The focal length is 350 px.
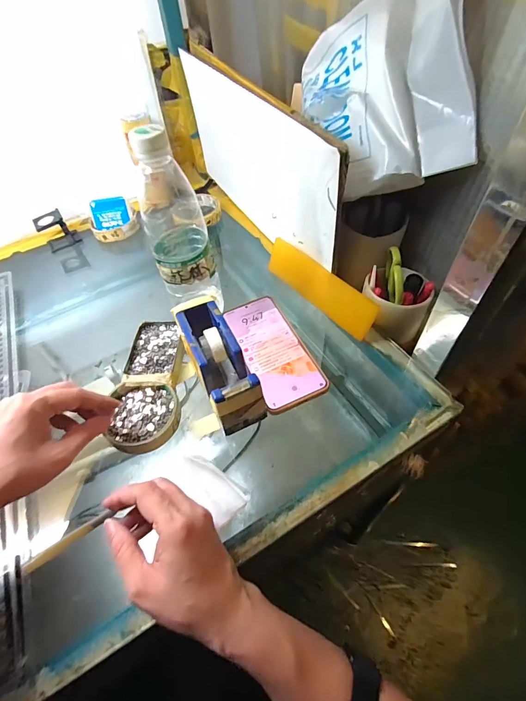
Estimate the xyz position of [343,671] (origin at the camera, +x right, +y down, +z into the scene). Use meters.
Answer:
(0.060, 0.241, 0.261)

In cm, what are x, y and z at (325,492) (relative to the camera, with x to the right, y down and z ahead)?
(5.9, 13.4, 32.7)

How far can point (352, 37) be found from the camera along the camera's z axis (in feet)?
1.160

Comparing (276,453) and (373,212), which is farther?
(276,453)

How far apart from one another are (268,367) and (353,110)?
284 mm

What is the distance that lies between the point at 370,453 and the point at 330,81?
417 mm

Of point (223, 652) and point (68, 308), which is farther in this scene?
point (68, 308)

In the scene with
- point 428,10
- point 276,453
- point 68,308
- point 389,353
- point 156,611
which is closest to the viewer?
point 156,611

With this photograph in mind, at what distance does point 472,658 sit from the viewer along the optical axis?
85.0 cm

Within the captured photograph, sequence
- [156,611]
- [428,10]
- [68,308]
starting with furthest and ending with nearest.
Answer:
[68,308]
[428,10]
[156,611]

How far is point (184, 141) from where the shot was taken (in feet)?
2.248

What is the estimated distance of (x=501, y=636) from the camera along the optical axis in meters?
0.843

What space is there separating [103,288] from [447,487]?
3.612 ft

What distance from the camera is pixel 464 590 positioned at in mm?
911

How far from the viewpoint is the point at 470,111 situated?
1.011ft

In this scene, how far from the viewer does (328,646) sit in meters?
0.274

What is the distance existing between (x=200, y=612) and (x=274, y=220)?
47.3 cm

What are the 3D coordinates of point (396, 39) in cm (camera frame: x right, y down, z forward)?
(12.5, -29.0, 32.4)

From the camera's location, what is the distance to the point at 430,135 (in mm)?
337

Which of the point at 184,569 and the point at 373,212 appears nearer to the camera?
the point at 184,569

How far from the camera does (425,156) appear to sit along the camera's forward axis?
0.341 m

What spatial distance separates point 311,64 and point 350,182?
18.6 cm

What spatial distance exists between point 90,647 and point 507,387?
80.5 cm
